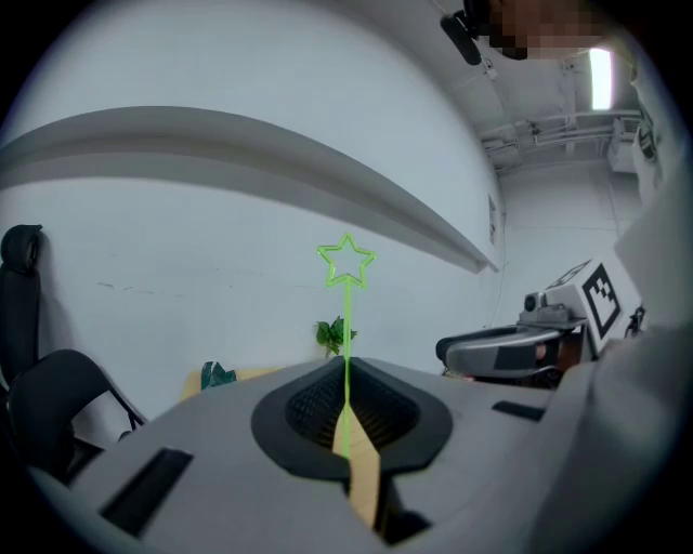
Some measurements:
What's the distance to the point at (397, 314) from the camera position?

About 90.0 cm

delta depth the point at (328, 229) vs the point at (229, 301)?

About 16.7 cm

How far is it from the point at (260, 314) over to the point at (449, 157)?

About 142.2 cm

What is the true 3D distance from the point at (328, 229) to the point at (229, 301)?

About 44.1 cm

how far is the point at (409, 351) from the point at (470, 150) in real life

About 193.1 cm

